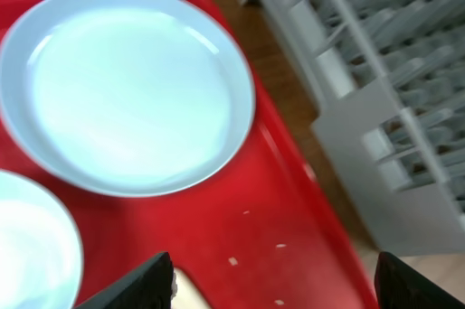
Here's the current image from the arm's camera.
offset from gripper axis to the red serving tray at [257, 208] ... 1.7 centimetres left, 8.1 centimetres down
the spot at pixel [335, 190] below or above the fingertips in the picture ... above
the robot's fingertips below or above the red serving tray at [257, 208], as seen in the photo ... below
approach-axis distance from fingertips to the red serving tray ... 14.9 centimetres
